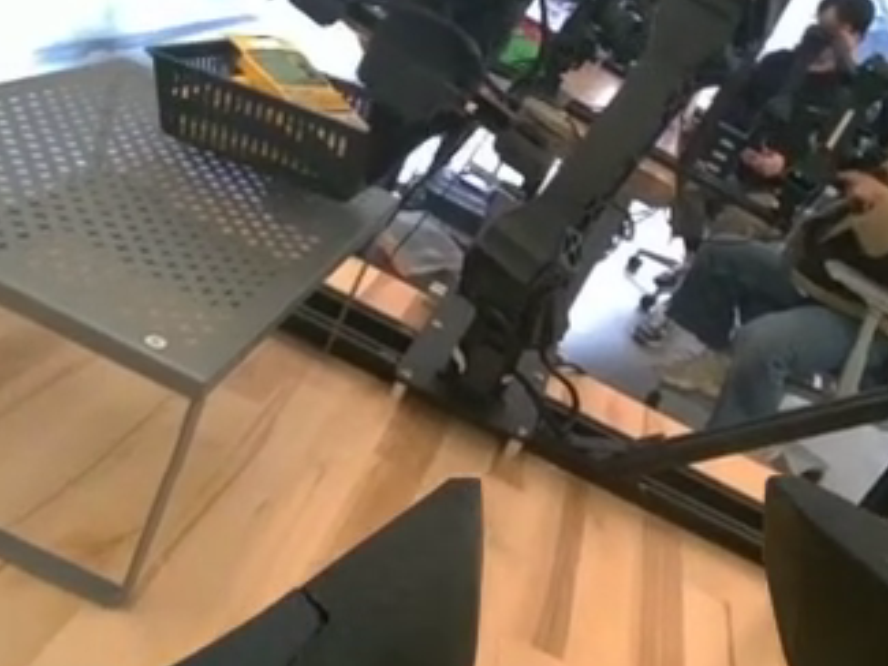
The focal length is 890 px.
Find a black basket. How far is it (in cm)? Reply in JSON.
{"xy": [222, 116], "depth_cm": 56.0}
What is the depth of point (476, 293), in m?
0.714
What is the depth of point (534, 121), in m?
0.542
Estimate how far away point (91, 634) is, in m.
0.436
